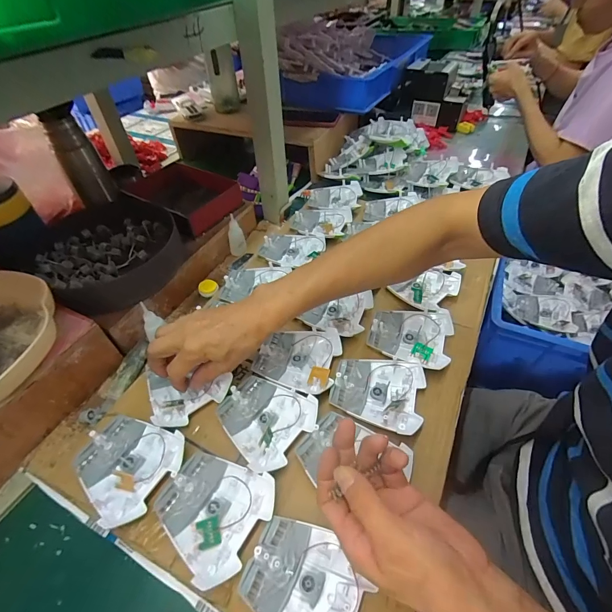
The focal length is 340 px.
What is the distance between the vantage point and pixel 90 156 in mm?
539

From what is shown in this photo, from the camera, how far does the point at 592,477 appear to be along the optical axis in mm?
336

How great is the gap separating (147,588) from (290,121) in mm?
879

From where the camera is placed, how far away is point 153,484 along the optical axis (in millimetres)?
358

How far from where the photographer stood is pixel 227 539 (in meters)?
0.324

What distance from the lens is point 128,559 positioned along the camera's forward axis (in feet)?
1.083

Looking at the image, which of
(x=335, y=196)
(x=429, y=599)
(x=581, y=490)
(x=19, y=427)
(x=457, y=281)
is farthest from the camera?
(x=335, y=196)

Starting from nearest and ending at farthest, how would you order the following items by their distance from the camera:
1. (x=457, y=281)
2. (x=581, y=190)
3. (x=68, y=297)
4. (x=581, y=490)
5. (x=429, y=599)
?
(x=429, y=599) < (x=581, y=190) < (x=581, y=490) < (x=68, y=297) < (x=457, y=281)

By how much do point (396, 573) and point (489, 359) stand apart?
54.3 cm

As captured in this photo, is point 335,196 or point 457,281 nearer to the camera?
point 457,281

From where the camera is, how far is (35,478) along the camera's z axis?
0.381 metres

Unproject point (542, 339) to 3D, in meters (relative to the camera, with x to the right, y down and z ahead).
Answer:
(0.405, 0.057, 0.577)

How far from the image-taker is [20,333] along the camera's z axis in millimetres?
399

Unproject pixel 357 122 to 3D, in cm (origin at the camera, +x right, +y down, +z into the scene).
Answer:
(13.6, -48.5, 89.1)

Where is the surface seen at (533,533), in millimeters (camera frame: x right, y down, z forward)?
(267, 267, 396)

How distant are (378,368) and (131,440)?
0.313 m

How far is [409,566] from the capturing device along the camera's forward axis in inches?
8.71

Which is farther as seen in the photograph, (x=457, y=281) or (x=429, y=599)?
(x=457, y=281)

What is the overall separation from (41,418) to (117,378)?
8.8cm

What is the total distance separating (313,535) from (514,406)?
404 millimetres

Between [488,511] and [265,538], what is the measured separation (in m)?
0.333

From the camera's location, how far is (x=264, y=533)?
0.326 m

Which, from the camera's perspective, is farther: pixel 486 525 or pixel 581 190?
pixel 486 525
